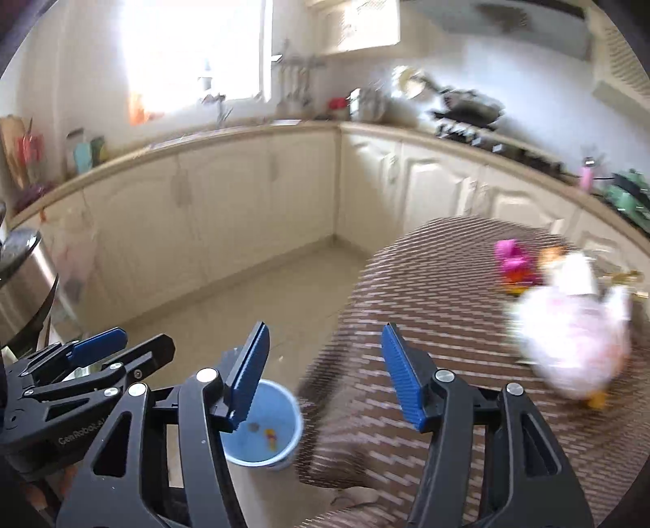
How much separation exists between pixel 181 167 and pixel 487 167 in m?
1.186

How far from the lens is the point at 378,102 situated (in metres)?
1.348

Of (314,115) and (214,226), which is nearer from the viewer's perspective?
(214,226)

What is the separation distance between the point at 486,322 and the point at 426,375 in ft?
0.519

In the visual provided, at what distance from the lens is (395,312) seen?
0.682ft

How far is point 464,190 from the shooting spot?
85.0 cm

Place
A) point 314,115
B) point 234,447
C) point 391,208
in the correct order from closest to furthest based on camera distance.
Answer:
point 234,447 < point 391,208 < point 314,115

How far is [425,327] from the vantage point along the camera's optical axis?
0.627 ft

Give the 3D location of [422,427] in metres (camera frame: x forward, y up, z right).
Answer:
(0.063, -0.051, 0.031)

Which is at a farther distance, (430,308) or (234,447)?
(234,447)

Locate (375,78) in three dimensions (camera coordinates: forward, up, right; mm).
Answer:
(1442, 1374, 389)

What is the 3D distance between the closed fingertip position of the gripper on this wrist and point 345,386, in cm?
6.0

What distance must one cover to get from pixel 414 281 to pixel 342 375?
0.124m

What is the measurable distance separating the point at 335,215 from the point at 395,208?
0.464 meters

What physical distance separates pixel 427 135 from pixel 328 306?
0.914m

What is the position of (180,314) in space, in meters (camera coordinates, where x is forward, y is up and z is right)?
(1.104, -0.252, -0.716)

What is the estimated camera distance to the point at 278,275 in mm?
1388

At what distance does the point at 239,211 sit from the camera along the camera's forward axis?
112.0 cm

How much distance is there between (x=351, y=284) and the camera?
1.341 metres

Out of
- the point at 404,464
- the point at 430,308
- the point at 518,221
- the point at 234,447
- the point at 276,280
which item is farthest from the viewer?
the point at 276,280

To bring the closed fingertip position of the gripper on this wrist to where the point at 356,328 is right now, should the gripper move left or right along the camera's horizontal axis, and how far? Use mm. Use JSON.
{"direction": "right", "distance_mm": 26}

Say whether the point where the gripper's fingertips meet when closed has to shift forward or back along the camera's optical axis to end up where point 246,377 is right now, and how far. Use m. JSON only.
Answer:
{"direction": "back", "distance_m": 0.046}

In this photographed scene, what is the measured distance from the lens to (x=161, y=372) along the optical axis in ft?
2.700

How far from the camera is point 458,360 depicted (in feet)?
0.528

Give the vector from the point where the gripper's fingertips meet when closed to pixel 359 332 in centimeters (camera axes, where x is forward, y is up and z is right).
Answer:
(6.5, -1.8, 2.8)

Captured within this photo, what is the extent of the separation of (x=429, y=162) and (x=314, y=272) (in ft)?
2.770

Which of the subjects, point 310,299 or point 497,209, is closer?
point 497,209
